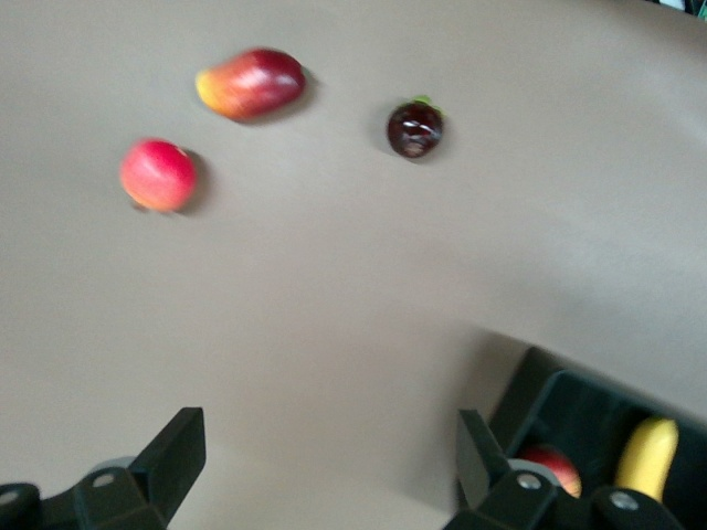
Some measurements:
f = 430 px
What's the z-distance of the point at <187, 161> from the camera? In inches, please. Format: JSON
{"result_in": 19.1}
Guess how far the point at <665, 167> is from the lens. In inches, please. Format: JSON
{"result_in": 18.6}
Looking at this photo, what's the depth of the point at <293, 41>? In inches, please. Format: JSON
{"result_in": 19.2}
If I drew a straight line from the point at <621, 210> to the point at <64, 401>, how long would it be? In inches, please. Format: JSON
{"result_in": 30.1}
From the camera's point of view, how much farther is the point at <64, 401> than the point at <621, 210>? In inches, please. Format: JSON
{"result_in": 4.4}
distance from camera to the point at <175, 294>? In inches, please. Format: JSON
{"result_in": 21.8}
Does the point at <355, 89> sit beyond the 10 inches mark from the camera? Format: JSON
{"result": true}
